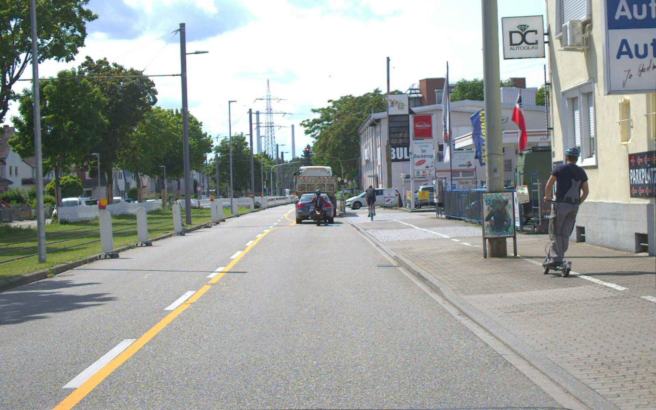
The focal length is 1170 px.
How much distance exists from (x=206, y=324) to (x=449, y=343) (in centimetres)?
311

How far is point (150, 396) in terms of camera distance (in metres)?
8.39

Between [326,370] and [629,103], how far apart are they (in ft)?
46.7

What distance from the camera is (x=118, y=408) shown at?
8037 millimetres

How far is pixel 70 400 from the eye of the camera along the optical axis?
8216 millimetres

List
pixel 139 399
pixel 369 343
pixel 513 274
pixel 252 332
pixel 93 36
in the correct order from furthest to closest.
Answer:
pixel 93 36 > pixel 513 274 > pixel 252 332 > pixel 369 343 > pixel 139 399

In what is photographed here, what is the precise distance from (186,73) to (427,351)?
4915 centimetres

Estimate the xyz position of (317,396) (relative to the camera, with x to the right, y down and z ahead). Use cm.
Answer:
(-6, 140, 844)

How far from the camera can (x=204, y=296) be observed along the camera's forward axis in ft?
55.8

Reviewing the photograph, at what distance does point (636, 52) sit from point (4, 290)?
11131 millimetres

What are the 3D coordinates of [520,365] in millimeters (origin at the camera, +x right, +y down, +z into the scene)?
(1676, 1402, 10067)

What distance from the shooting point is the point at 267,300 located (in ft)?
53.1

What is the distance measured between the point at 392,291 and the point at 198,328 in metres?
5.55

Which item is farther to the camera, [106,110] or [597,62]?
[106,110]

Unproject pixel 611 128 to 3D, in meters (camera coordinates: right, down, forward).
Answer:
(5.80, -1.46, 23.75)

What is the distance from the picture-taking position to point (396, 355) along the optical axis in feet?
34.8

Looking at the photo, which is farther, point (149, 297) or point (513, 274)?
point (513, 274)

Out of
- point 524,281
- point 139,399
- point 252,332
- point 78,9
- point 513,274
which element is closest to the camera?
point 139,399

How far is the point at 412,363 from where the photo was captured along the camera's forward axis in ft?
33.2

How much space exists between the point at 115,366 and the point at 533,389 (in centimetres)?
372

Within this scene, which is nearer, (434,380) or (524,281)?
(434,380)

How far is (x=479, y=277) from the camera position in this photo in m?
18.7

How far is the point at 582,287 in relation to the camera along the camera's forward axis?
52.9 ft
